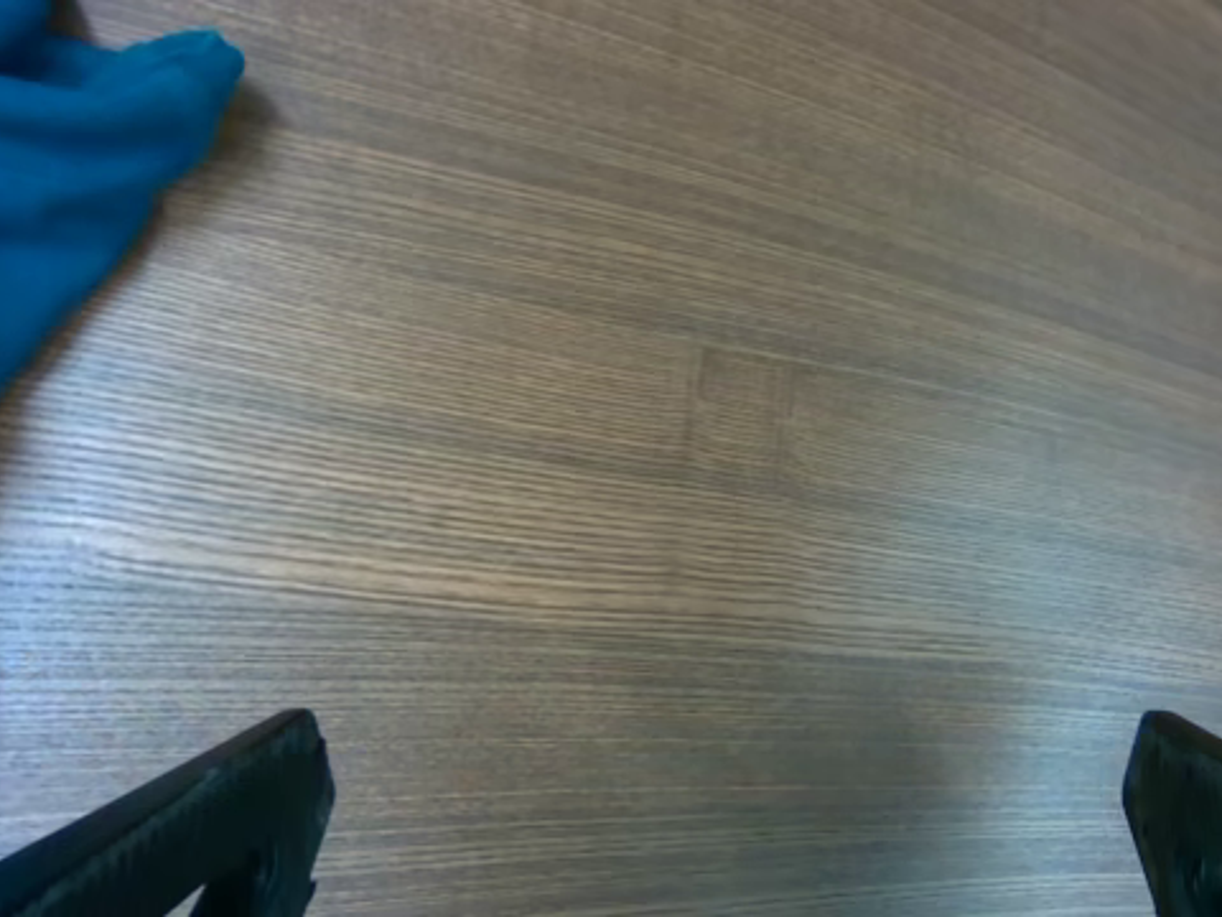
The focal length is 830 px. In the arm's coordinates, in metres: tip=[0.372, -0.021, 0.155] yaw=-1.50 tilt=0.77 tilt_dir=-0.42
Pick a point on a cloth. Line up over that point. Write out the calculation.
Cloth: pixel (62, 123)
Going straight down, the gripper lands at: (494, 676)
Offset right in the picture: about -0.113 m
Offset up in the picture: about 0.128 m
Picture right, in the arm's axes = (cos(yaw), sin(yaw)) = (cos(-1.50), sin(-1.50)) = (0.071, -0.997)
Picture up, in the arm's axes = (-sin(yaw), cos(yaw)) = (0.997, 0.071)
Move = offset right * picture right + offset up * picture up = -0.113 * (0.071, -0.997) + 0.128 * (0.997, 0.071) = (0.120, 0.122) m
New position = tip + move = (0.372, -0.021) + (0.120, 0.122) = (0.492, 0.101) m
Distance to move = sqrt(0.120^2 + 0.122^2) = 0.171 m
Lined up to begin with (within 0.02 m)? 0.171 >= 0.02, so no
